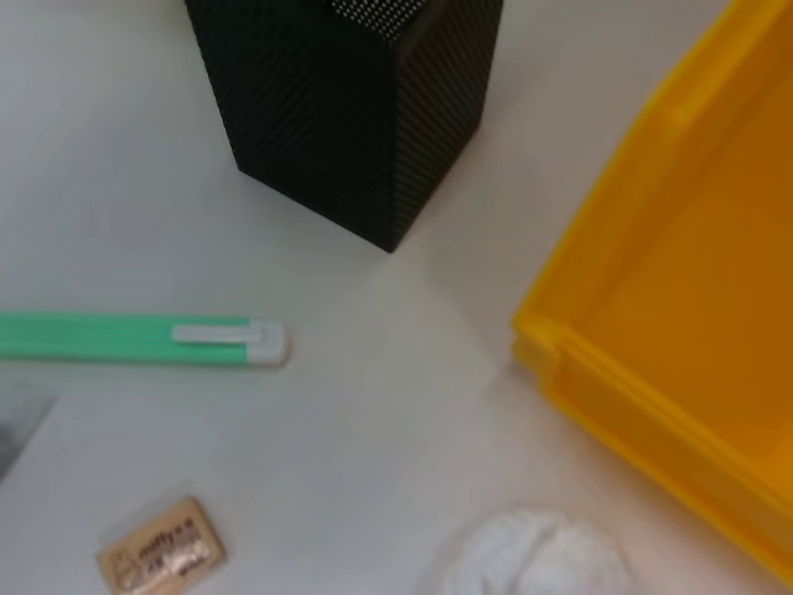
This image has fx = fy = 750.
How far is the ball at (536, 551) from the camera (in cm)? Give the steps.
Physical size ≈ 5.1 cm
Opposite edges: (450, 551), (616, 551)
Apparent size = 616 - 450 = 166 px
Distance from the camera = focal length × physical size / apparent size = 750 × 5.1 / 166 = 23.0 cm
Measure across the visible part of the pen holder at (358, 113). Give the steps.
Physical size ≈ 9.6 cm
Opposite edges: (224, 126), (477, 126)
Apparent size = 477 - 224 = 253 px
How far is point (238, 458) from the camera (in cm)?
25.0
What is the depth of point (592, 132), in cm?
30.9
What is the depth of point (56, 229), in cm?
28.5
